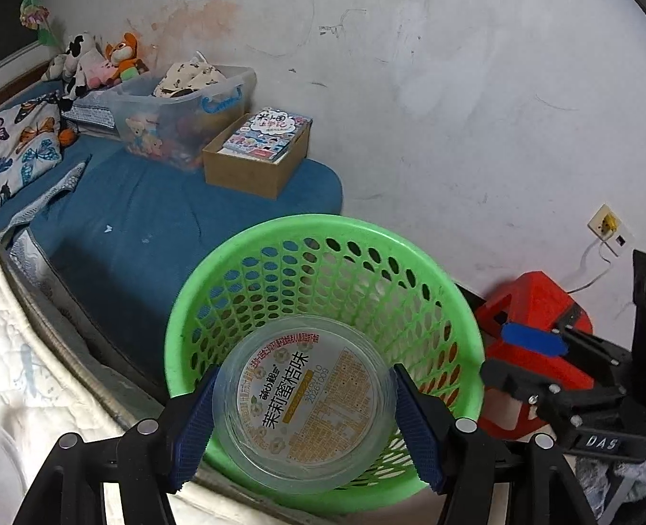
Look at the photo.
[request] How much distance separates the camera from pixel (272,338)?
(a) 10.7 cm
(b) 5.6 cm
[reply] (a)
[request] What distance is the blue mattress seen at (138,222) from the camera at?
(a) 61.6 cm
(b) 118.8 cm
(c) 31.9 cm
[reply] (a)
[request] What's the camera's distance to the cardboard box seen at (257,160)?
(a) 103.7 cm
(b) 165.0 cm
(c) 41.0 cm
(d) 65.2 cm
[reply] (d)
